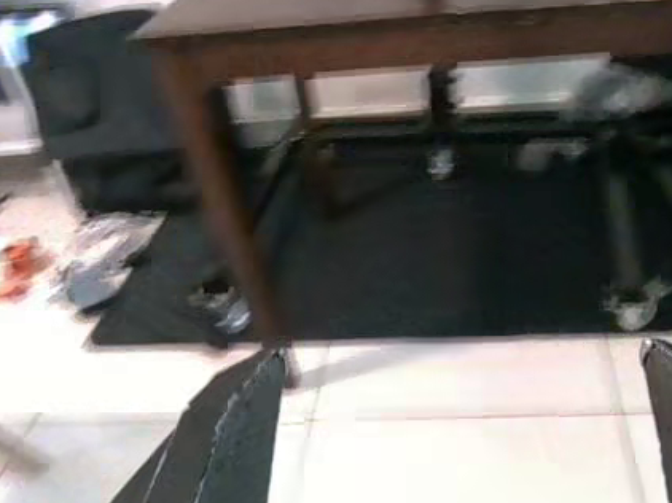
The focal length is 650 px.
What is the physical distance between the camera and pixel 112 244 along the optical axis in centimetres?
161.8

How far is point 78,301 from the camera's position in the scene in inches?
56.18

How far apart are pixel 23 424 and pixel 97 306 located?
300mm

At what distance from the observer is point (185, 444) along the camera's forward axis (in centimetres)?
8.3

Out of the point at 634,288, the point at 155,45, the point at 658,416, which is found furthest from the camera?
the point at 634,288

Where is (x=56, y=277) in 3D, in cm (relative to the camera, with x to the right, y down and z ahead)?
(-63.4, 6.2, 156.6)

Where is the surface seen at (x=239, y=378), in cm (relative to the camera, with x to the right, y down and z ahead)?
(-1.4, 1.8, 9.4)

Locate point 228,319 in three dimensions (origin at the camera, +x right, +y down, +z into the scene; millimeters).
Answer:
(-204, 130, 1278)

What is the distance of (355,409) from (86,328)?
25.26 inches

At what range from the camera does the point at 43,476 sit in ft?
3.648

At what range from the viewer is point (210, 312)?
1.330 m

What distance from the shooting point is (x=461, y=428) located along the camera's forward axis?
3.268 feet

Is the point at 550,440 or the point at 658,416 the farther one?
the point at 550,440

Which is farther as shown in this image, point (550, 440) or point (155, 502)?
point (550, 440)

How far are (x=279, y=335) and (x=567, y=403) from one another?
47.7 centimetres

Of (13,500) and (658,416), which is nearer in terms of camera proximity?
(658,416)

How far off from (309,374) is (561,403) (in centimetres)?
43.8

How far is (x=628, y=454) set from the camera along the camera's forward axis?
900 mm

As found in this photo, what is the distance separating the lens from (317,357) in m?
1.194

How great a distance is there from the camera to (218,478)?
81 millimetres

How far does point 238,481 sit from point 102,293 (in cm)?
143.4

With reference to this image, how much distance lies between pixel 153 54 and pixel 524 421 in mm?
735

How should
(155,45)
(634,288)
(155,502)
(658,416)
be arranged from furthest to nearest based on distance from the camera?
(634,288)
(155,45)
(658,416)
(155,502)
